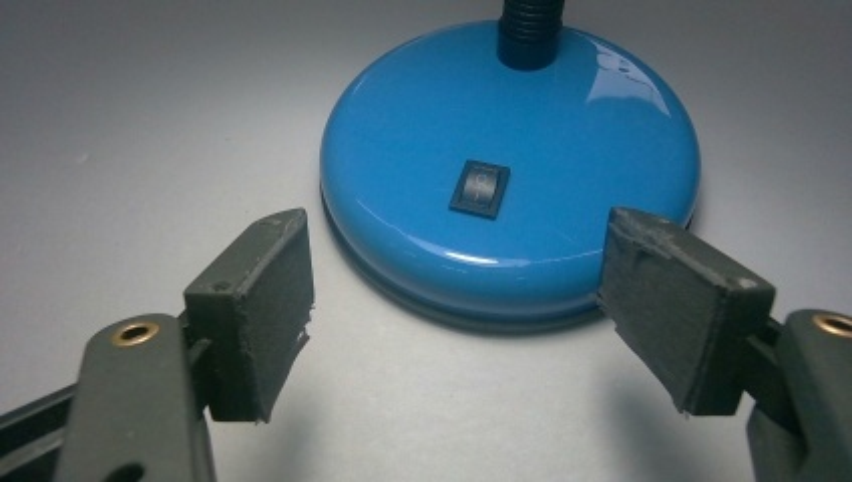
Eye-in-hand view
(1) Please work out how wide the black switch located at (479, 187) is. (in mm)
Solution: about 14 millimeters
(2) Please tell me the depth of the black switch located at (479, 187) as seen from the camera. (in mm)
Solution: about 140 millimeters
